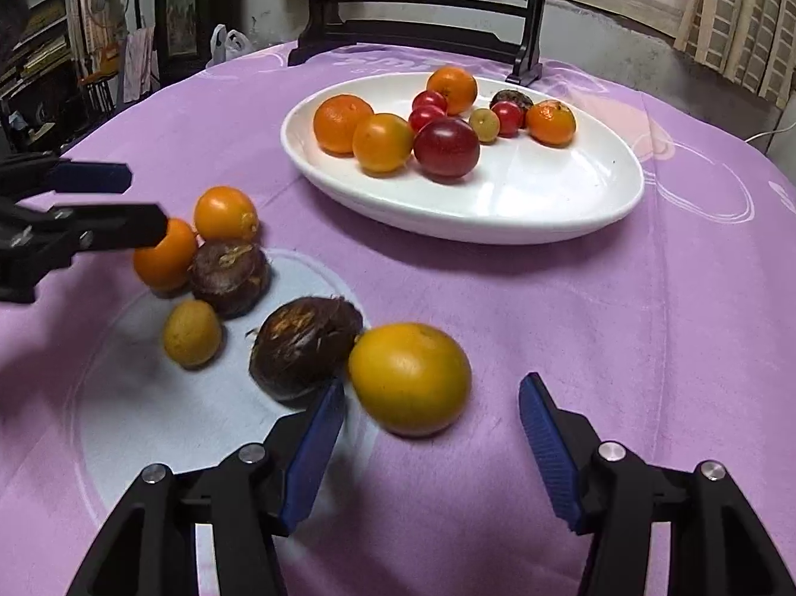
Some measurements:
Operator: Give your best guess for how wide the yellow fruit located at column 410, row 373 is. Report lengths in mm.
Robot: 36 millimetres
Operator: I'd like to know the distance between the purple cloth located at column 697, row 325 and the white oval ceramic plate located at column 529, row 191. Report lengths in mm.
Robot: 132 millimetres
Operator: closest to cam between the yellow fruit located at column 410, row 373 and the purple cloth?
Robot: The yellow fruit
